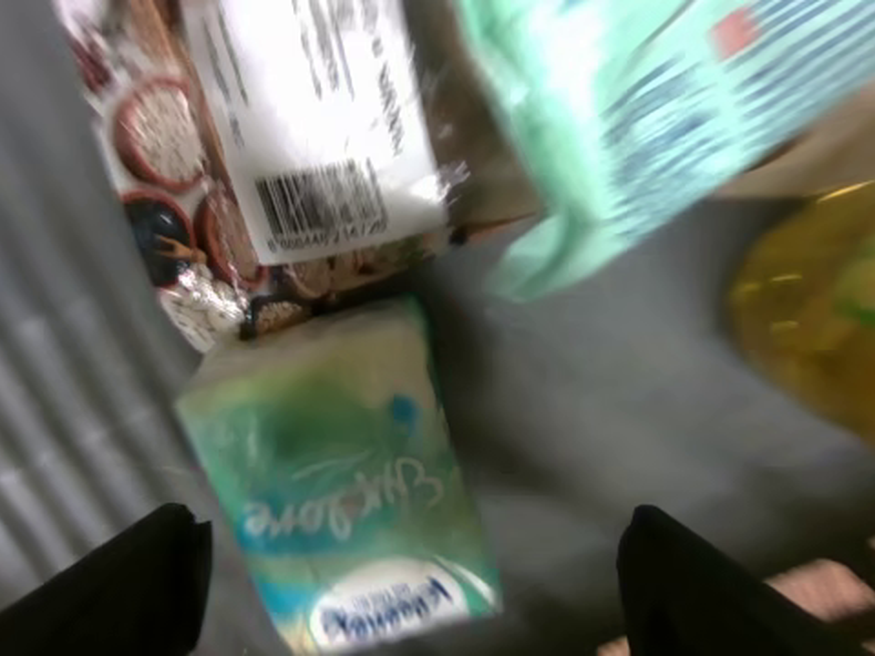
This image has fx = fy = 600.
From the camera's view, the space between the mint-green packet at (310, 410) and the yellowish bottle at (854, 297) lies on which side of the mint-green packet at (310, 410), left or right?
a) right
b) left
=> a
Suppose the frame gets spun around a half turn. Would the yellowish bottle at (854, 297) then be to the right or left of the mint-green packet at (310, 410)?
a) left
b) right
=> a
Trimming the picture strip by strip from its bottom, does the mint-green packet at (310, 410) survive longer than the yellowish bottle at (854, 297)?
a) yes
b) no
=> b
